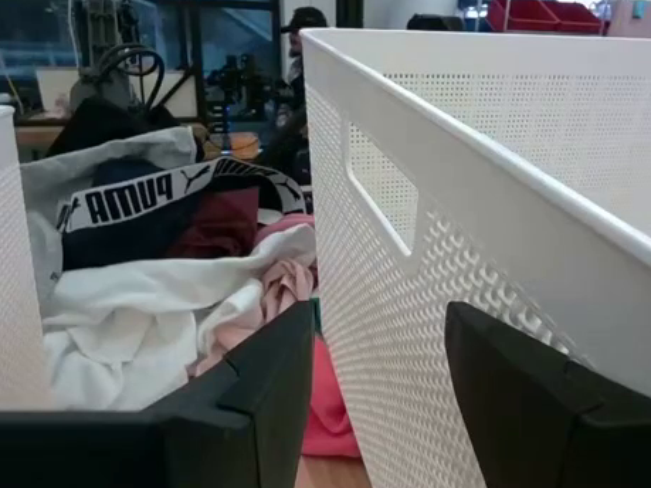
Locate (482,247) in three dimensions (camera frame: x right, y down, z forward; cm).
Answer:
(3.9, 0.1, 11.3)

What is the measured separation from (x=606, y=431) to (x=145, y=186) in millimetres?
378

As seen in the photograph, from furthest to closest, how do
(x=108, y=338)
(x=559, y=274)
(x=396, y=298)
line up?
(x=108, y=338), (x=396, y=298), (x=559, y=274)

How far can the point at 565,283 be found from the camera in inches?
3.32

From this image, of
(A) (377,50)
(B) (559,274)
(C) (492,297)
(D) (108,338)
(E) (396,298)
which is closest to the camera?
(B) (559,274)

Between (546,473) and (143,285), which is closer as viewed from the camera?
(546,473)

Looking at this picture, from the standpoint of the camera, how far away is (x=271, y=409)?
0.066 metres

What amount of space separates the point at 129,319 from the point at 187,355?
5.0 cm

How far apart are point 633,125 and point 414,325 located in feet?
0.983

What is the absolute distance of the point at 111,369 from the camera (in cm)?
32.8

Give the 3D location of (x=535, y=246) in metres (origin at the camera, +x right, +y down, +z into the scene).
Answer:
(0.043, 0.000, 0.091)

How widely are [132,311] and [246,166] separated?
176 millimetres

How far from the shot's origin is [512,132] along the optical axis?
12.87 inches

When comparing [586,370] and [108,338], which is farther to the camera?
[108,338]

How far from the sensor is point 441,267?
13.7 cm

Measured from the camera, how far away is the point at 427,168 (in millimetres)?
137

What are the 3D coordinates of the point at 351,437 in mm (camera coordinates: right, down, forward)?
(16, 120, 283)

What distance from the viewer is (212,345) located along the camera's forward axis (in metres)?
0.346

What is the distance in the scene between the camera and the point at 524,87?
313 millimetres

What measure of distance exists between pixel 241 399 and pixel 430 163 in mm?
95

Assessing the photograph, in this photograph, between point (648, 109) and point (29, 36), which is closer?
point (648, 109)

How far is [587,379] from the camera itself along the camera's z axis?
2.61 inches

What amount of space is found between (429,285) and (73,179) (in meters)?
0.376
